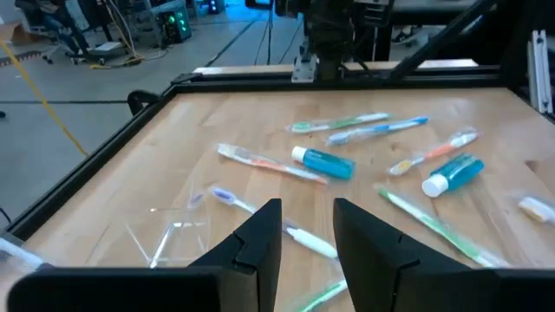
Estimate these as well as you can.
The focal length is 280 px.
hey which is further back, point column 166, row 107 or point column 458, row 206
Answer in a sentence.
Between point column 166, row 107 and point column 458, row 206, the object deeper in the scene is point column 166, row 107.
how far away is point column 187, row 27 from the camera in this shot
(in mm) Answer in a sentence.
In this image, the depth of point column 187, row 27 is roughly 4461 millimeters.
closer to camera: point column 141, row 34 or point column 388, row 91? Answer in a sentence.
Of point column 141, row 34 and point column 388, row 91, the shallower in depth is point column 388, row 91.
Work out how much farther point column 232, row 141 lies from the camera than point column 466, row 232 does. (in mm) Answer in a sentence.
From the viewpoint, point column 232, row 141 is farther than point column 466, row 232 by approximately 185 millimeters.
